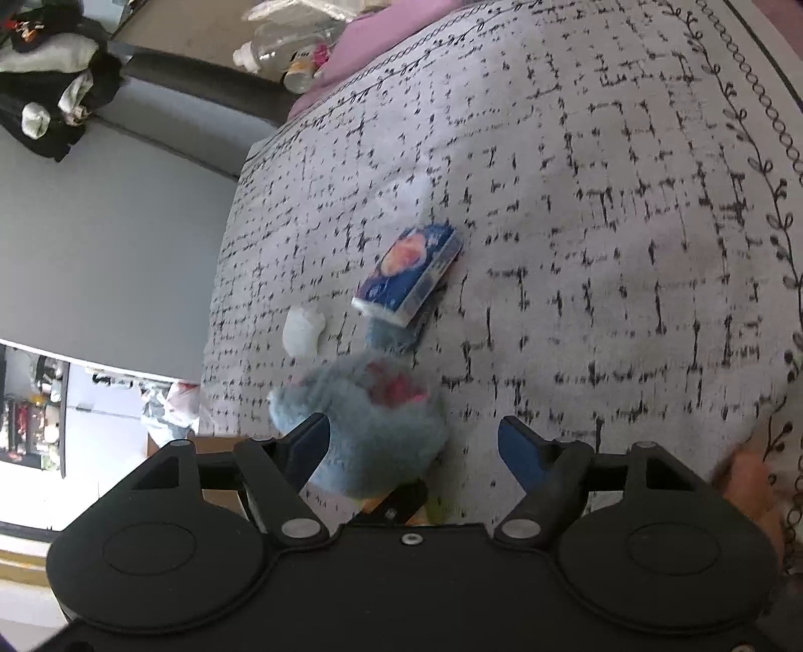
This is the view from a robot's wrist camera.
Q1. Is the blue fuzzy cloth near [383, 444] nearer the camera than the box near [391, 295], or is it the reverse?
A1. The blue fuzzy cloth is in front.

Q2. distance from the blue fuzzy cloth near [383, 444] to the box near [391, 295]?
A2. Around 9.1 centimetres.

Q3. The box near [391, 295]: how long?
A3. Approximately 7.5 centimetres.

